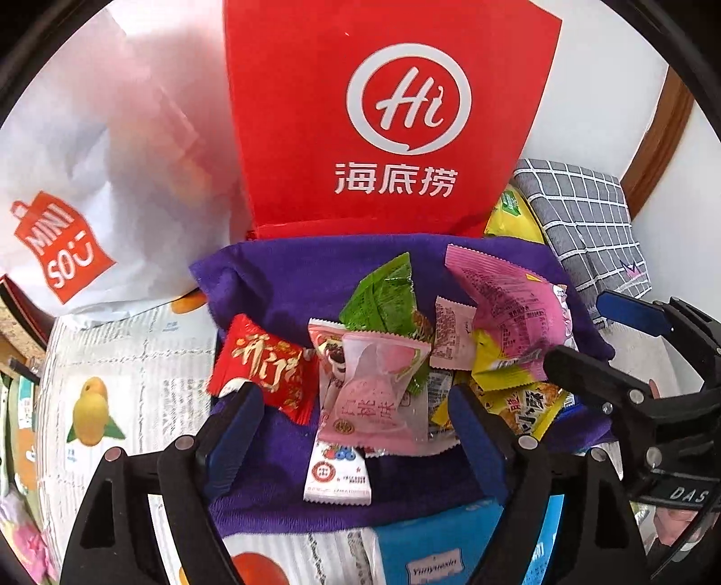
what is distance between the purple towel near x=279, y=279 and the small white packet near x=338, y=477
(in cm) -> 15.9 centimetres
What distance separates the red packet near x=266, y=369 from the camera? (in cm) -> 15.7 centimetres
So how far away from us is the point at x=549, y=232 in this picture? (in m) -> 0.250 metres
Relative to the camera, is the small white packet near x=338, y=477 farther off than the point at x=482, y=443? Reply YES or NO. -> YES
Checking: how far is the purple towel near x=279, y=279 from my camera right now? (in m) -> 0.225 metres
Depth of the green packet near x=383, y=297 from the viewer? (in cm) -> 17.8 centimetres
